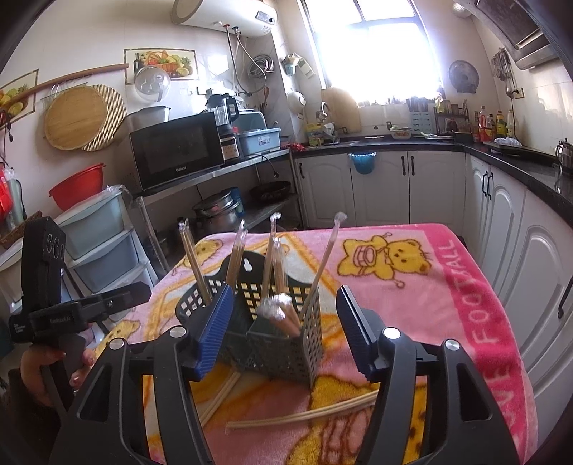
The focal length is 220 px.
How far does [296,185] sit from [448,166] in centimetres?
111.9

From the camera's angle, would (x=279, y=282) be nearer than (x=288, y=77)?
Yes

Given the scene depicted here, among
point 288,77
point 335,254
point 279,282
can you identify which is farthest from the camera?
point 288,77

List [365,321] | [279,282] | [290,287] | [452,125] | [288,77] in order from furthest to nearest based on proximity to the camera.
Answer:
[288,77]
[452,125]
[290,287]
[279,282]
[365,321]

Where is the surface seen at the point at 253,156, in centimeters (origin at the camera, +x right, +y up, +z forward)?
(-20.0, 51.0, 134.7)

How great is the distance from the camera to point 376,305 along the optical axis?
335mm

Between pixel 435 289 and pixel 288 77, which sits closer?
pixel 435 289

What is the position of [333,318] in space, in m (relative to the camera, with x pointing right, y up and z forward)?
(0.080, -0.135, 0.335)

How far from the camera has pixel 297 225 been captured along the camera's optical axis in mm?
1707

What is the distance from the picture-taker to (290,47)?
1.592 m

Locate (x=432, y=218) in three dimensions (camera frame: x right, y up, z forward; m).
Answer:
(1.009, 0.117, 1.255)

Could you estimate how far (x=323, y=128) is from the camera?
1.661 meters

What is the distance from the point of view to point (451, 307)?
27.2 cm

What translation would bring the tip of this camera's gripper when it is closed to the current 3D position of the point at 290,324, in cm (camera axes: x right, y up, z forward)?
(0.3, -3.2, 3.0)

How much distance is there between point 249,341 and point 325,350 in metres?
0.128

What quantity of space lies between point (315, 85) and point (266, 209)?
134.4 cm

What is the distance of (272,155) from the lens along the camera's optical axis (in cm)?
138.0

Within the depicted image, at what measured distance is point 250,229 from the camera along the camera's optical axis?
1351mm

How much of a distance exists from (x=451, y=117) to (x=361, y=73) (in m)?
0.914

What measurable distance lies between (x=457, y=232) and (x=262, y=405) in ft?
5.184

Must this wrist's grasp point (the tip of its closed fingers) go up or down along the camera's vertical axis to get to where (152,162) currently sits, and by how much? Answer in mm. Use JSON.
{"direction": "up", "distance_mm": 331}

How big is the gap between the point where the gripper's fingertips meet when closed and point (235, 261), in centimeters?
13.5

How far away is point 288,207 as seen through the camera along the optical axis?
5.811 ft

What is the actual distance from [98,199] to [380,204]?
1587 mm

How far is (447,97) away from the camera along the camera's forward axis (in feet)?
3.769

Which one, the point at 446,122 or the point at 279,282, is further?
the point at 446,122

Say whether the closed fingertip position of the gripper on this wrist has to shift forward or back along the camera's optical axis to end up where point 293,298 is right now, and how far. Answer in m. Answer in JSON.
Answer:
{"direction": "forward", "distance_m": 0.132}
